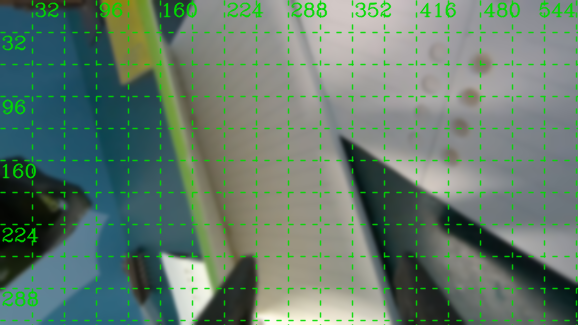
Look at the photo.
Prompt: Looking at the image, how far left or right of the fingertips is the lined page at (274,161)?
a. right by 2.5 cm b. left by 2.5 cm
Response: b

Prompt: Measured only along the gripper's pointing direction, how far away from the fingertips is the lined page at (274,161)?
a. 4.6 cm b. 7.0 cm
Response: b

